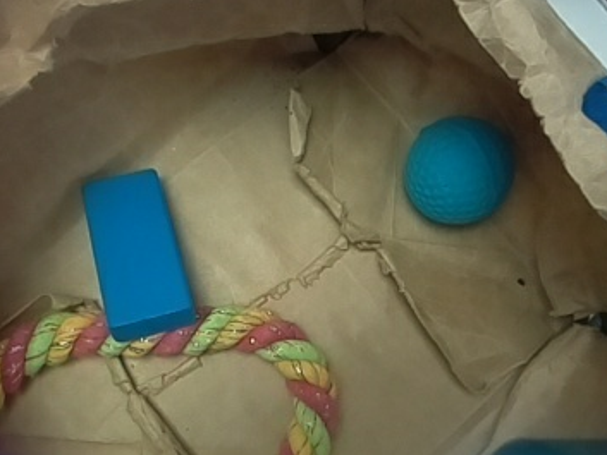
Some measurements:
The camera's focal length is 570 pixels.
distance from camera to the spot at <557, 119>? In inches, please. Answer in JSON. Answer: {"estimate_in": 5.5}
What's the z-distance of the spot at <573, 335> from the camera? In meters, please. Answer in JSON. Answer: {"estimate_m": 0.224}
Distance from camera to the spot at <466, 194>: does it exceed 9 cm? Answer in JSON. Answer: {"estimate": true}
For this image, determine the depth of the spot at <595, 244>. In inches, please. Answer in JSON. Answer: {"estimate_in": 8.4}
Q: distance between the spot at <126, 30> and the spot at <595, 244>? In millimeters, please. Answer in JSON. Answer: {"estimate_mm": 179}
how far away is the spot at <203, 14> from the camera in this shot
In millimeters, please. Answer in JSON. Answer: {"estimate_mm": 180}
